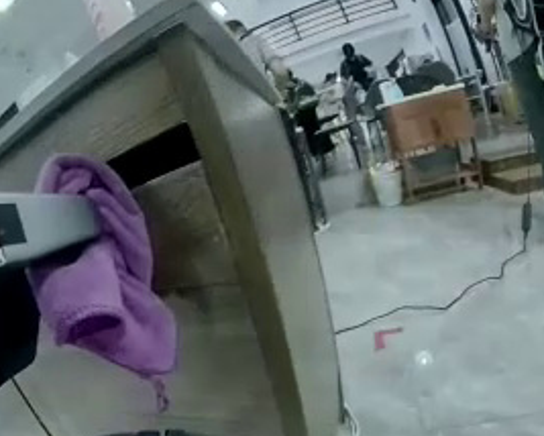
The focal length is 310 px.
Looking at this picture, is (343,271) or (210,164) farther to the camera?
(343,271)

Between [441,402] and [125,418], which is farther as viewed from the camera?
[441,402]

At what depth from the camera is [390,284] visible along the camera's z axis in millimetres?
1365

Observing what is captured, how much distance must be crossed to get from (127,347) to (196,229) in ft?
0.275

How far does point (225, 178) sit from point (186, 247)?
5.2 centimetres

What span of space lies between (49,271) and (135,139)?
0.314ft

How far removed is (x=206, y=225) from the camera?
0.188 meters

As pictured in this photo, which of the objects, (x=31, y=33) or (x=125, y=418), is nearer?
(x=125, y=418)

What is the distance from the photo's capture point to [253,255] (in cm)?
18.8

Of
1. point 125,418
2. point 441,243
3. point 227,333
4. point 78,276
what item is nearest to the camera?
point 78,276

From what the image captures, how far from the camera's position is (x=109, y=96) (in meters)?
0.174

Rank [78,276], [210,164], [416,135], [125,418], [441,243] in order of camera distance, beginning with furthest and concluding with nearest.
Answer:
1. [416,135]
2. [441,243]
3. [125,418]
4. [210,164]
5. [78,276]

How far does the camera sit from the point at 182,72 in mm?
166

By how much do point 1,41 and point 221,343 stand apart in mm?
3853

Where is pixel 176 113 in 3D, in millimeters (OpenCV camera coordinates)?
(-52, -62, 172)

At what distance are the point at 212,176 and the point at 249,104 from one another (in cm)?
13.9

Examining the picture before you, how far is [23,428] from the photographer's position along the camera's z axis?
30.8 centimetres

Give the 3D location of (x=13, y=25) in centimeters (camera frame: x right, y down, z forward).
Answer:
(-228.2, -208.2, 218.3)

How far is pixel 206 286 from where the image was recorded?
7.80 inches

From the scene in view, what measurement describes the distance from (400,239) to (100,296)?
6.176ft

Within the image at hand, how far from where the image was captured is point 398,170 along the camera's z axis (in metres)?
2.498

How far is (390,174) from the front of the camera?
2.504 meters

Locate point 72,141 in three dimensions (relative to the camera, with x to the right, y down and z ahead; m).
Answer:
(-0.131, -0.059, 0.183)
